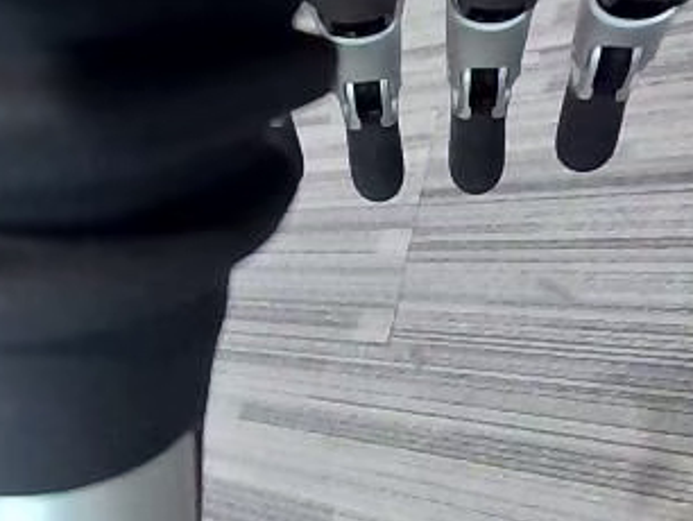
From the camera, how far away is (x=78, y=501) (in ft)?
0.214

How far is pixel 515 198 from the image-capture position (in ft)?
2.261

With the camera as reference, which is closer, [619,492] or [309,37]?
[309,37]

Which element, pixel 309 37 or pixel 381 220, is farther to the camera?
pixel 381 220

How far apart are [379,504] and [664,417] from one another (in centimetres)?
26.6

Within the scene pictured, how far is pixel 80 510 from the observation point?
66 mm

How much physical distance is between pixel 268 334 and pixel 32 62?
77.6 centimetres

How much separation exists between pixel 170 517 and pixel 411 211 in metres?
0.694

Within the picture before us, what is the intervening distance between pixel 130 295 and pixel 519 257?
634 millimetres

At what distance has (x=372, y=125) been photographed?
18.0 centimetres

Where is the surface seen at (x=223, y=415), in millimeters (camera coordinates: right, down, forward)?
(-141, 179, 812)

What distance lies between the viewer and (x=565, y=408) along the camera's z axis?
0.595 metres

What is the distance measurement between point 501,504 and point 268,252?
1.341ft

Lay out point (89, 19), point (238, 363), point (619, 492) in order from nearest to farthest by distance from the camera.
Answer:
point (89, 19) < point (619, 492) < point (238, 363)

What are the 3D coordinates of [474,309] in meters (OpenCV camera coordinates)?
(0.122, 0.047, 0.674)

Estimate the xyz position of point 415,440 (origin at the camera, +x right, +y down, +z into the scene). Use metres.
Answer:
(0.065, 0.170, 0.662)

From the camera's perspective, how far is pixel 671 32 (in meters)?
0.656

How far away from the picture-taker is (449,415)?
0.651 m

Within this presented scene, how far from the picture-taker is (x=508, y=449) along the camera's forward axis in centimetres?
60.9

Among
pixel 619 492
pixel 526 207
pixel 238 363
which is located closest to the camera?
pixel 619 492

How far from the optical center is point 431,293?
2.317 feet

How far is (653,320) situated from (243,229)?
0.581 meters

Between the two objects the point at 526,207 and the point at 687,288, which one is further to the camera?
the point at 526,207
